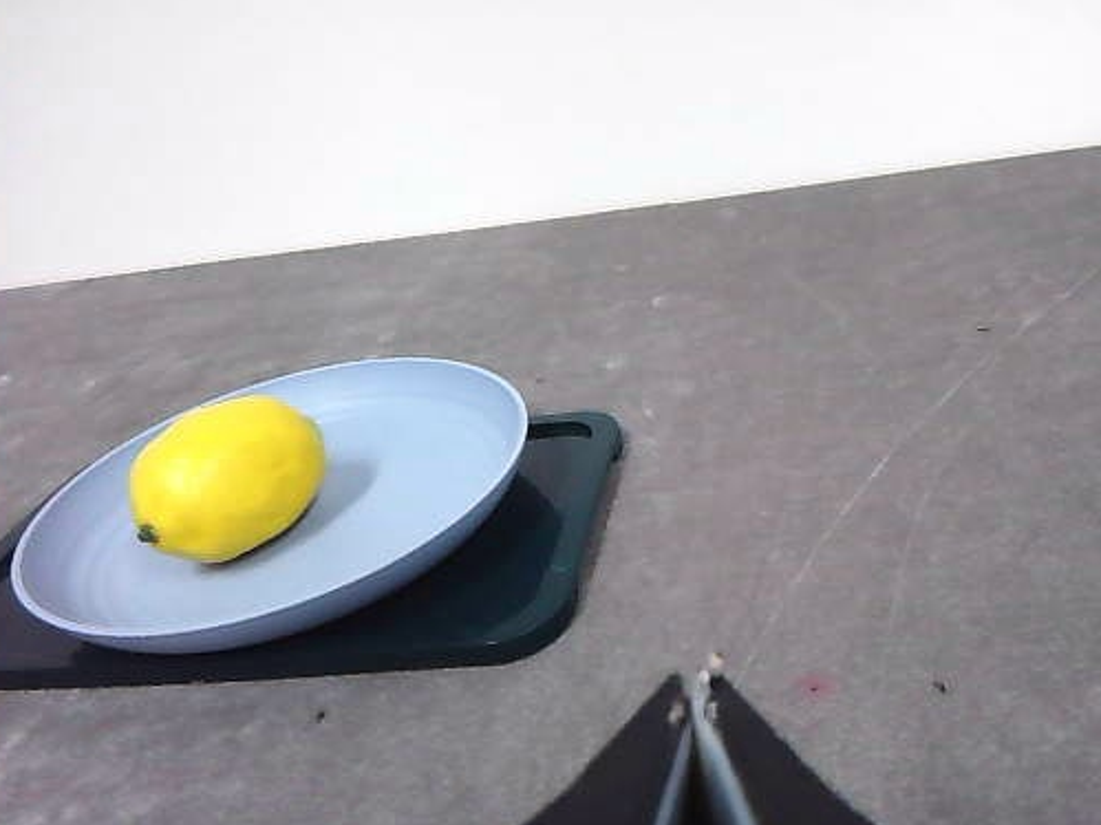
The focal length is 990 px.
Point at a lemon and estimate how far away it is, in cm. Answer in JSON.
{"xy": [232, 468], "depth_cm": 36.4}
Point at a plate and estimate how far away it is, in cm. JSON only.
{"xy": [424, 433], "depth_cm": 44.5}
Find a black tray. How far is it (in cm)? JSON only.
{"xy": [504, 594], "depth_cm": 34.9}
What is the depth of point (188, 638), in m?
0.32
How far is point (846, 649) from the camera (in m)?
0.31
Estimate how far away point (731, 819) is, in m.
0.10
